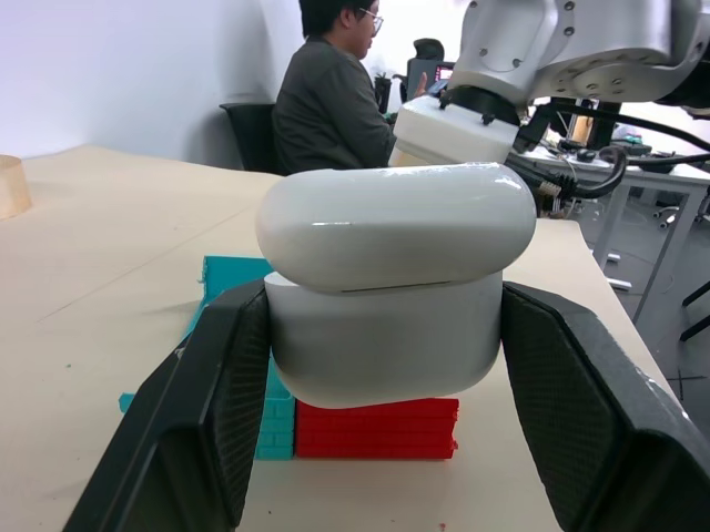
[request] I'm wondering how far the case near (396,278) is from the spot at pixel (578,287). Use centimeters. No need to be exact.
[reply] 38 cm
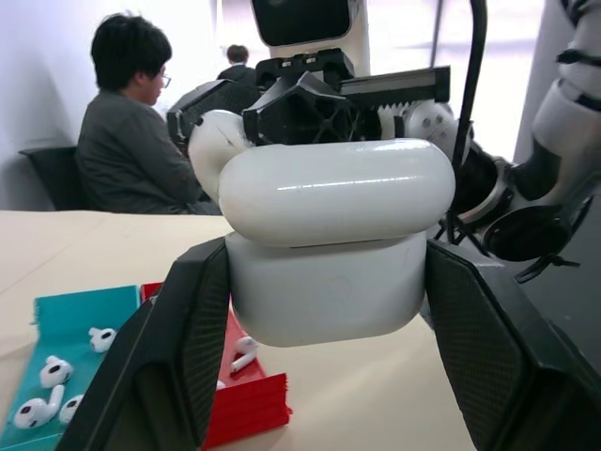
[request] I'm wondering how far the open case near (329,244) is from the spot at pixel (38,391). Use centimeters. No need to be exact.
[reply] 27 cm
